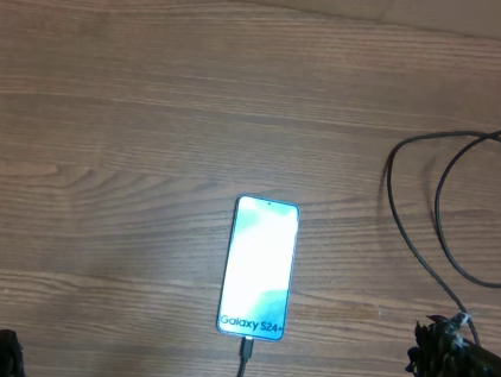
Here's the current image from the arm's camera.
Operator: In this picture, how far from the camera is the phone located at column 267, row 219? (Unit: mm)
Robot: 453 mm
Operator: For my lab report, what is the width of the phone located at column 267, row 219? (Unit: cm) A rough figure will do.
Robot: 8 cm
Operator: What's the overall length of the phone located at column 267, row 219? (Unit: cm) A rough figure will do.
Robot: 16 cm
